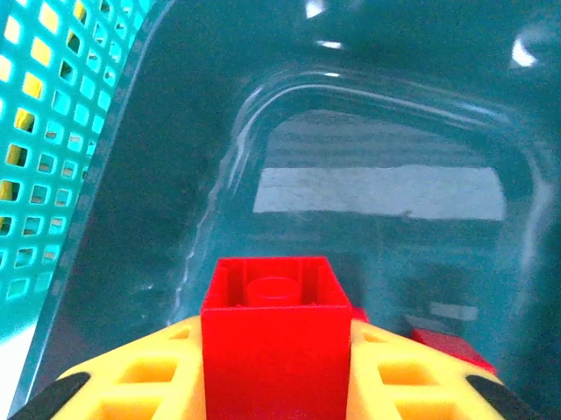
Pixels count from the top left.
I'm wondering how far point column 556, row 314 is from point column 199, row 157. I need it in cm. A rough figure will do. Number only.
15
Length of the straight line joining point column 399, row 266 and point column 71, row 271? I need it in cm. A rough figure will do. Number only.
12
what is distance between point column 294, row 241 and point column 536, row 353
I need it in cm. A rough figure will do. Number only.
10
Depth check: is point column 71, row 271 in front of point column 199, row 157 from the camera's point of view?
yes
